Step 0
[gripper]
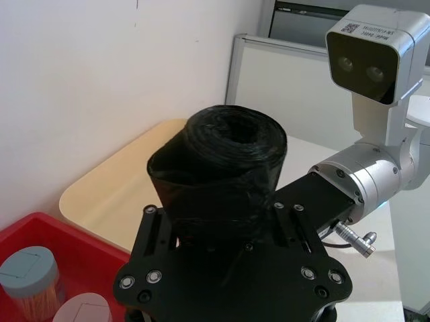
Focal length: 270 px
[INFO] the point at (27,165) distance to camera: 340 mm
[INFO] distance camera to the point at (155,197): 528 mm
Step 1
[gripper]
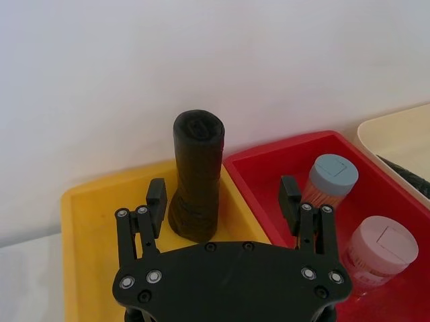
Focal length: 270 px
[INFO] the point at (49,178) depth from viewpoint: 285 mm
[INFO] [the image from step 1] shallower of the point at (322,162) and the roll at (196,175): The roll at (196,175)
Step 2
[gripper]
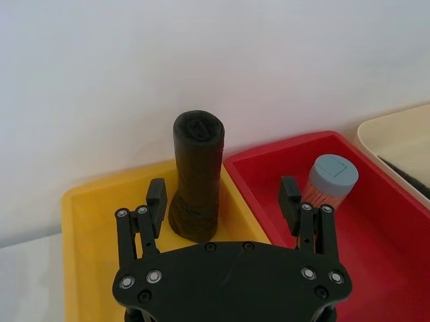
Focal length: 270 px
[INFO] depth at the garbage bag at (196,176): 231 mm
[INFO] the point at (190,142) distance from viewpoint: 209 mm
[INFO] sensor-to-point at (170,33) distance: 228 mm
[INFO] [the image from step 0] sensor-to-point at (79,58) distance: 357 mm
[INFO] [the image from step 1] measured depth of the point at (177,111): 286 mm
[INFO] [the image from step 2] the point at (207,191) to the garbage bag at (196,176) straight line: 27 mm
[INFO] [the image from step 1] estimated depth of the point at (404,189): 311 mm
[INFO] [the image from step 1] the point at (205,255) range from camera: 115 mm
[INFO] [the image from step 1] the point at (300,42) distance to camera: 280 mm
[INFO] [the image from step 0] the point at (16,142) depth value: 317 mm
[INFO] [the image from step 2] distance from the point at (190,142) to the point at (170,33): 100 mm
